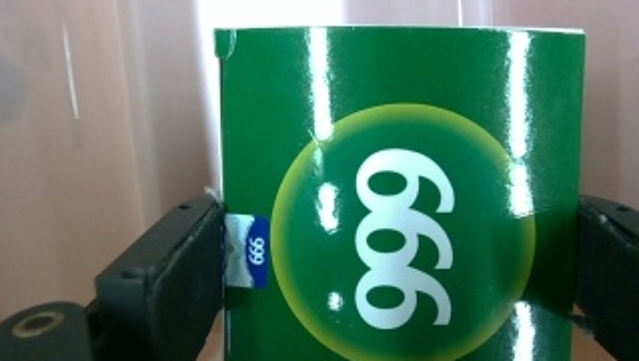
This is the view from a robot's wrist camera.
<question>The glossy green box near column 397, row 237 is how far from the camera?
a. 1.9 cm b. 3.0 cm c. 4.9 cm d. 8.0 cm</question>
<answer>d. 8.0 cm</answer>
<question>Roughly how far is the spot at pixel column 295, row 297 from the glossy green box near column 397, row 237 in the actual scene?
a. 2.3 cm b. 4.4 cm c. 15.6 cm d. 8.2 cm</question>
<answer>a. 2.3 cm</answer>
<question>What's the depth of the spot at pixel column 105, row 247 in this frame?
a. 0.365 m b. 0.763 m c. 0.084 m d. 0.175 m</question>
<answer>d. 0.175 m</answer>
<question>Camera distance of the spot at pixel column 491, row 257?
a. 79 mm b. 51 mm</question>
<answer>a. 79 mm</answer>
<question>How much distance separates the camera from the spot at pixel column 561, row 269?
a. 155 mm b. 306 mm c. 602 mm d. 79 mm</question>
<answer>d. 79 mm</answer>
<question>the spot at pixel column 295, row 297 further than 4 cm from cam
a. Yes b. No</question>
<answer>a. Yes</answer>
